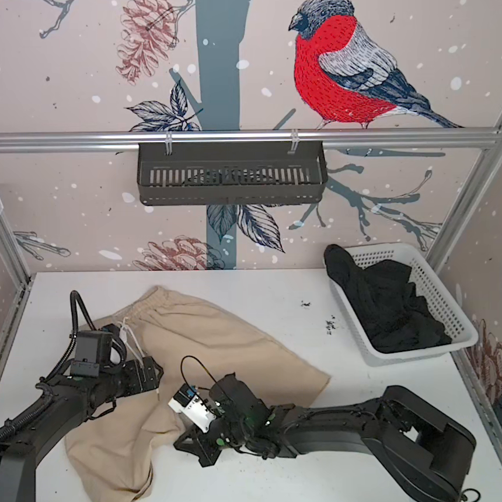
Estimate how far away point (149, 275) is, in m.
1.253
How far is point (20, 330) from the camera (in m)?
1.112
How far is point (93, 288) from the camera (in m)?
1.206
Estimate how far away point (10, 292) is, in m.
1.238
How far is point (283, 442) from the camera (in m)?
0.654
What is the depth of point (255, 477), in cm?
86.2
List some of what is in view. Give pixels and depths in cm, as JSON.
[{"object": "black shorts in basket", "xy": [383, 295], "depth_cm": 110.0}]
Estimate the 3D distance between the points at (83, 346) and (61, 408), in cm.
14.9
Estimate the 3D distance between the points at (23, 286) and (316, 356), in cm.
85.9
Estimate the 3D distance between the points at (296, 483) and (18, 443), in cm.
58.1
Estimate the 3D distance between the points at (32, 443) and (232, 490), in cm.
48.4
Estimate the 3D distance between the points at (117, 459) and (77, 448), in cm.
8.6
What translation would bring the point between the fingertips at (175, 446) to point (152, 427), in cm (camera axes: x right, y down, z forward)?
-5.0, -3.3, 1.8
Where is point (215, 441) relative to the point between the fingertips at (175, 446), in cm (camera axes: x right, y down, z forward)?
7.9, -3.6, -8.2
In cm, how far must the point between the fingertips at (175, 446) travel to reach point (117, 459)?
12.2
